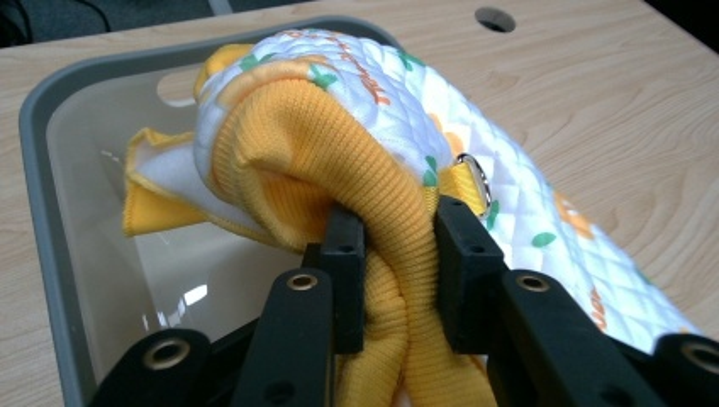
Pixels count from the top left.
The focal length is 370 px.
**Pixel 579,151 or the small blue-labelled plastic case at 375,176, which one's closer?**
No small blue-labelled plastic case in view, so I can't say.

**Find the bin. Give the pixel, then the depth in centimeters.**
53,111, 17.0 centimeters

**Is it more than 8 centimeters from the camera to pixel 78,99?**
yes

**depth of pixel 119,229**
Its depth is about 21.5 centimeters.

